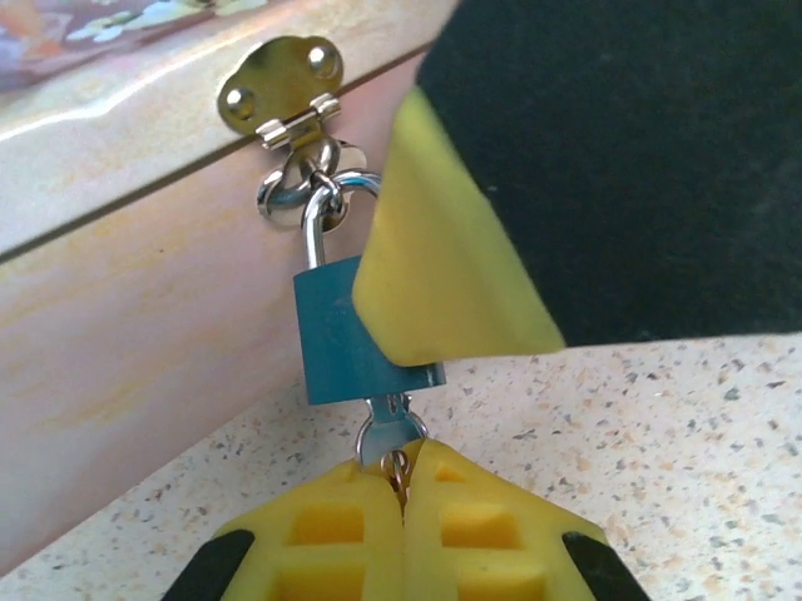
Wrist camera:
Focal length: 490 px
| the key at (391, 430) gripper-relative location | 0 centimeters to the left / 1 centimeter up / 0 centimeters forward |
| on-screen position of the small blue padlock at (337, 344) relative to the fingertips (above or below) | above |
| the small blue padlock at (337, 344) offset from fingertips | 1 centimeter to the left / 3 centimeters up / 0 centimeters forward |
